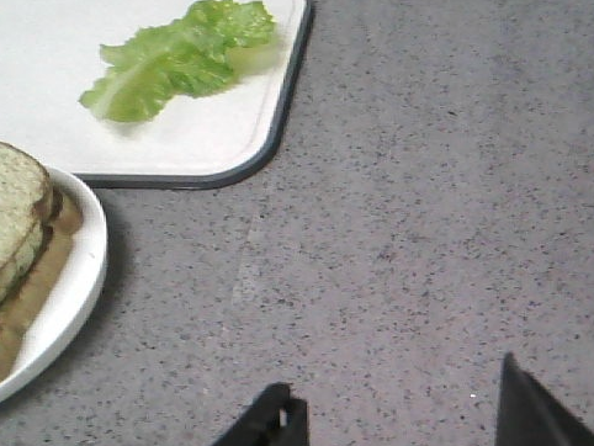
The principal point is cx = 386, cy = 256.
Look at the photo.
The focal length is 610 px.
### Could you estimate how far the thick bread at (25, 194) is from the gripper's fingertips in each direction? Please give signed x, y, z in millimetres, where the axes are x forward, y left, z up.
(222, 203, 67)

### Using camera axes x forward, y left, z up, what displacement in millimetres would take the gripper's fingertips to the lettuce?
(331, 153, 179)

